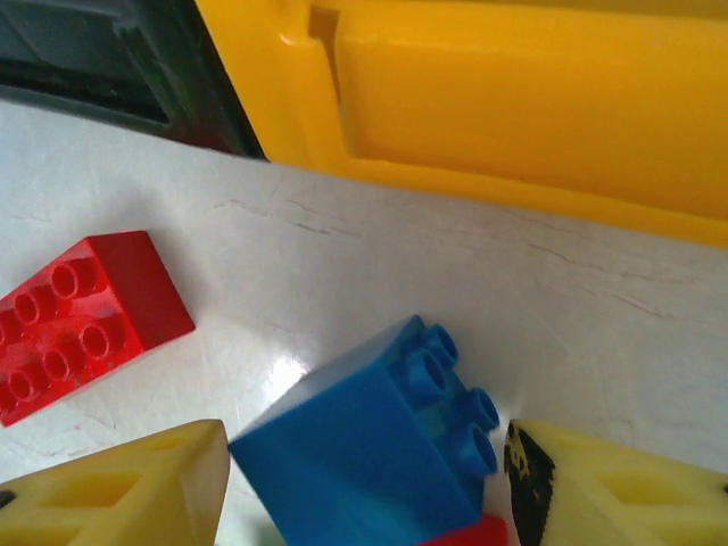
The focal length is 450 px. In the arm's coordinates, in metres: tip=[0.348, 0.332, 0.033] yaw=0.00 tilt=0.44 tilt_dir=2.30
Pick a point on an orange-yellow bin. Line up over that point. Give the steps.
Orange-yellow bin: pixel (512, 102)
Where the gripper would land: (365, 443)
Gap right in the image: about 0.026 m
Gap up in the image: about 0.059 m
Image right, in the arm's axes = (cos(yaw), sin(yaw)) = (cos(0.00), sin(0.00)) = (1.000, 0.000)
Image up, in the arm's axes = (-sin(yaw), cos(yaw)) = (0.000, 1.000)
Move = gap right * image right + gap up * image up = 0.026 * (1.000, 0.000) + 0.059 * (0.000, 1.000) = (0.026, 0.059) m
Goal = tip + move = (0.348, 0.332) + (0.026, 0.059) = (0.374, 0.391) m
Length of the move = sqrt(0.026^2 + 0.059^2) = 0.064 m
Lined up before moving (within 0.02 m)? 0.064 >= 0.02, so no
